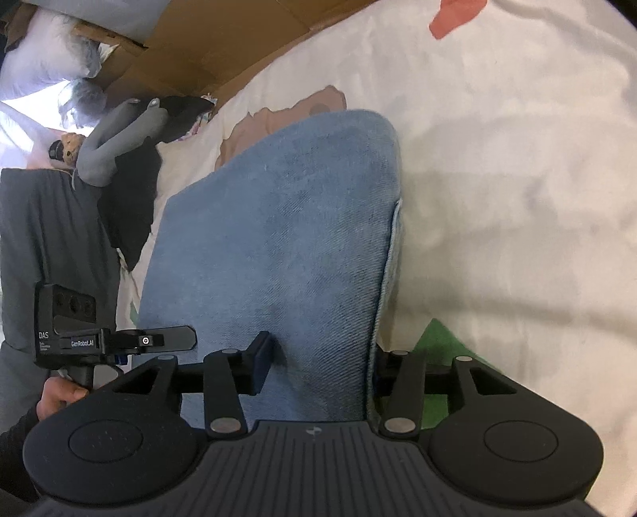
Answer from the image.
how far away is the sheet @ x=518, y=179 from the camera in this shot The depth is 118mm.
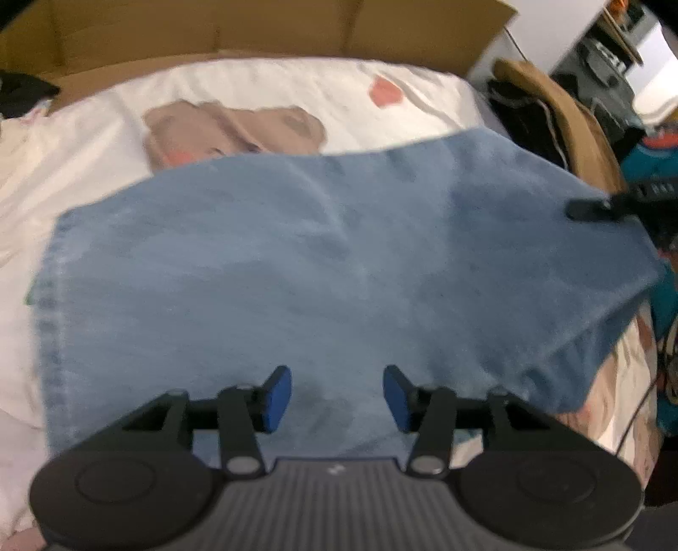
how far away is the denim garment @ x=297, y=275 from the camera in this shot The depth is 215mm.
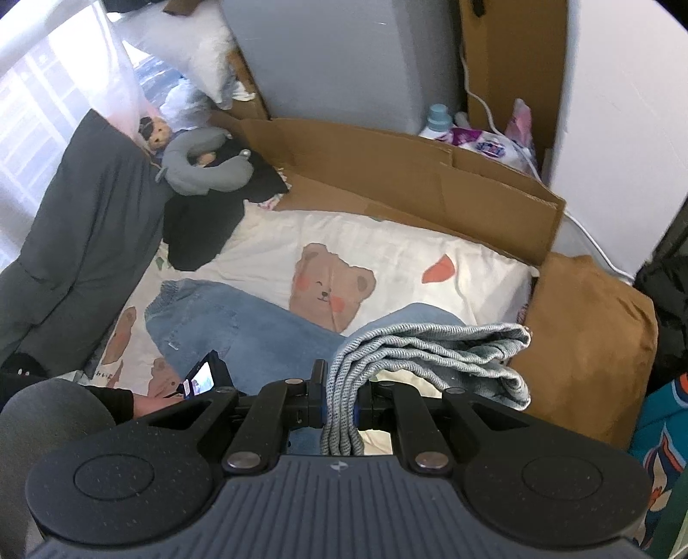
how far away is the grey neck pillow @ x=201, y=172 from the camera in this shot The depth is 806mm.
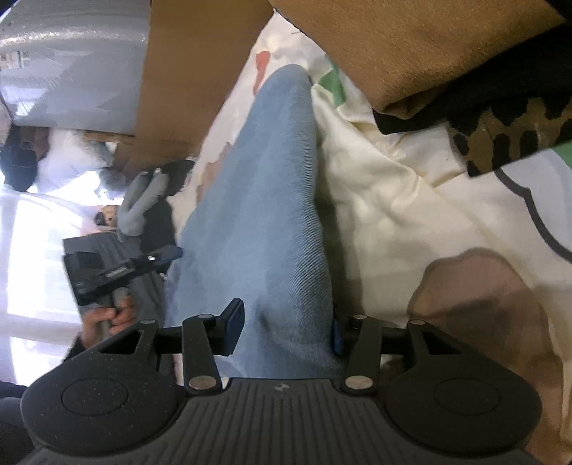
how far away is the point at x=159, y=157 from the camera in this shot The depth is 846mm.
